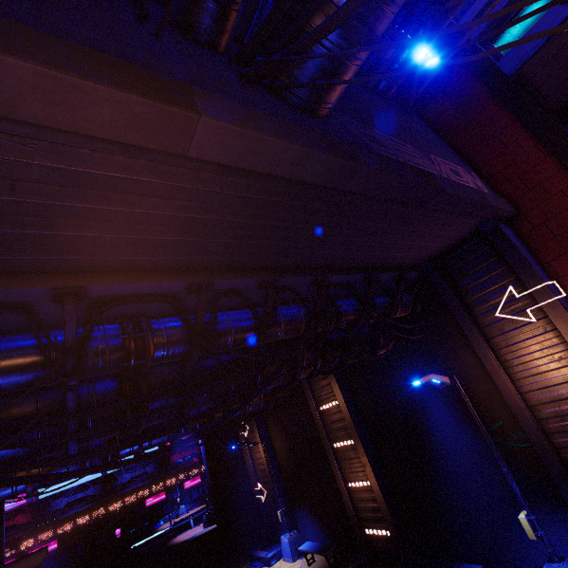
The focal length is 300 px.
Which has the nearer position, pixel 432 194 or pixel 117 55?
pixel 117 55

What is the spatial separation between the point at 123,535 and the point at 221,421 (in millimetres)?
45809

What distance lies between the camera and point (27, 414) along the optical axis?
5061mm

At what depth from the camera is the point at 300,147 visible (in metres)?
3.69

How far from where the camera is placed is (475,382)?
987 centimetres

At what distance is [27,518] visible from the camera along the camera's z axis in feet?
85.6

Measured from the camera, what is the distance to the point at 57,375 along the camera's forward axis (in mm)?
4262

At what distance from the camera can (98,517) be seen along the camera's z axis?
125 feet

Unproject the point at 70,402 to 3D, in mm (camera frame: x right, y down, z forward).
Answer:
(-3536, 1958, 5154)

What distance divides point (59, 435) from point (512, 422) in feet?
37.4

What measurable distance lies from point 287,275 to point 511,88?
8.79 meters

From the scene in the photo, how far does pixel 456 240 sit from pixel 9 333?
10673 millimetres

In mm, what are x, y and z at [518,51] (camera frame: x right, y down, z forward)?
(9248, -9184, 11587)

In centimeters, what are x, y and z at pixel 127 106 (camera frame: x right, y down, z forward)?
(-136, -155, 264)

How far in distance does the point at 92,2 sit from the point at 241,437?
23.4m

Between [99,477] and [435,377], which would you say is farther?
[99,477]

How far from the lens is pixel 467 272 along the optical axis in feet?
30.7

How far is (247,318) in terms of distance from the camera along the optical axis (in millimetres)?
6877

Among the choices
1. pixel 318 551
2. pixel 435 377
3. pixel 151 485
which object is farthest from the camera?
pixel 151 485

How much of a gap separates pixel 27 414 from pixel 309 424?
14.0 m

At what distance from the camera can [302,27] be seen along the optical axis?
369 centimetres

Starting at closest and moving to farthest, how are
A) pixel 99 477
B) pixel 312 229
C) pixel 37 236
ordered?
pixel 37 236 → pixel 312 229 → pixel 99 477

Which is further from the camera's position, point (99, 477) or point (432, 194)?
point (99, 477)
